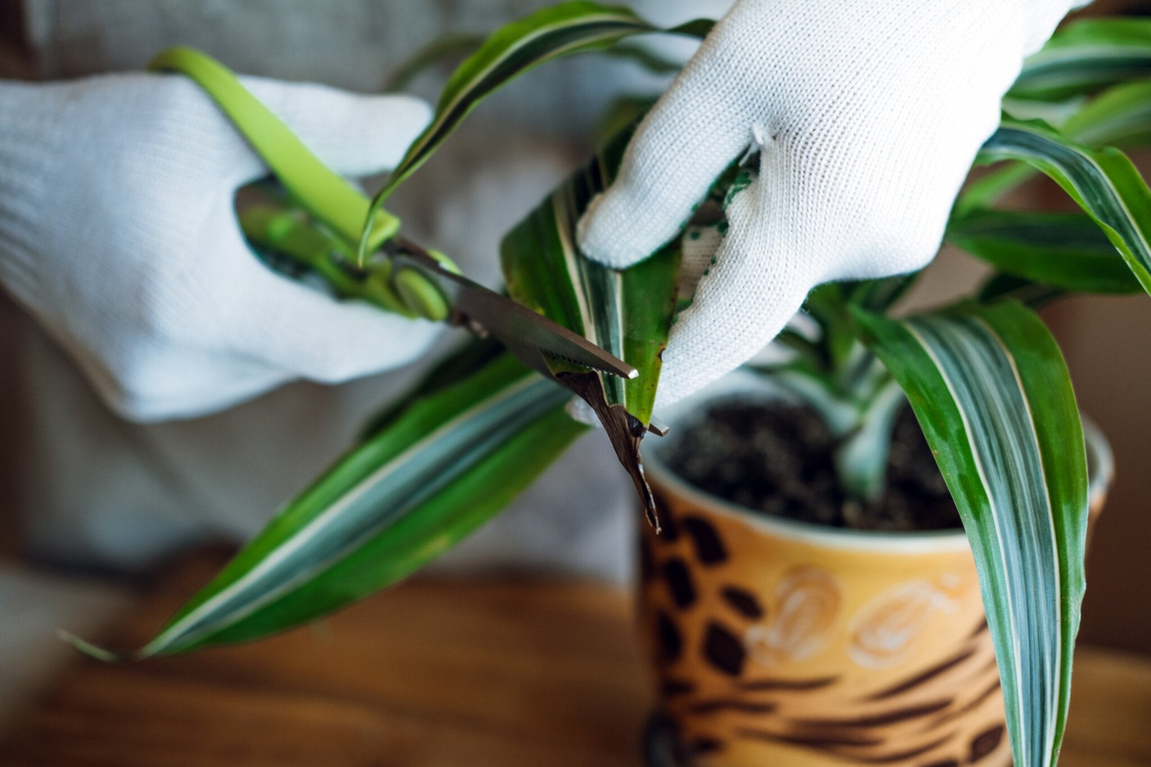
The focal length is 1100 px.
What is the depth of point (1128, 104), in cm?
35.3
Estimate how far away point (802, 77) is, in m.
0.262
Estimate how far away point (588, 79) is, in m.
0.490
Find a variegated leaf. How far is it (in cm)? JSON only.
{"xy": [385, 504], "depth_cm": 36.4}
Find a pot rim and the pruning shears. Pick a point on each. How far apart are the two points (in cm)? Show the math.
Pot rim: pixel (829, 532), depth: about 33.8 cm
Pruning shears: pixel (390, 251), depth: about 32.0 cm
Difference in the image plane: about 15.6 cm
Depth difference = 33.8 - 32.0 = 1.8 cm
Straight-line distance = sqrt(difference in the image plane^2 + depth difference^2) = sqrt(15.6^2 + 1.8^2) = 15.7 cm
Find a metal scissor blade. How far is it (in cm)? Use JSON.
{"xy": [511, 320], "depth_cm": 27.1}
